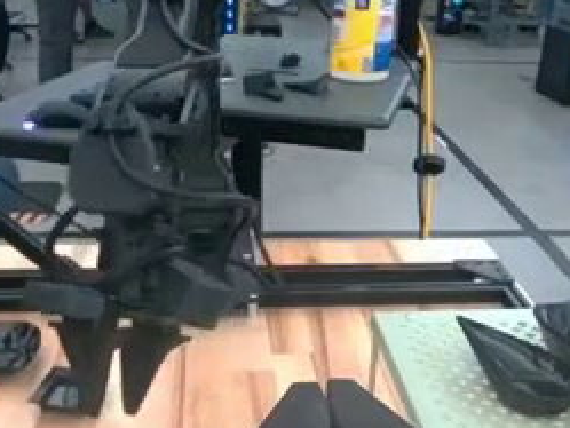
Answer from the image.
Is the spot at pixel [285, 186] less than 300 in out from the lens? Yep
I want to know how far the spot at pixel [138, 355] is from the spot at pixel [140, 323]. 1.0 in
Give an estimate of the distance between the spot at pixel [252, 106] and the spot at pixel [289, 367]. 20.2 in
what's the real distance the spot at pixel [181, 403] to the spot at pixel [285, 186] 102.2 in
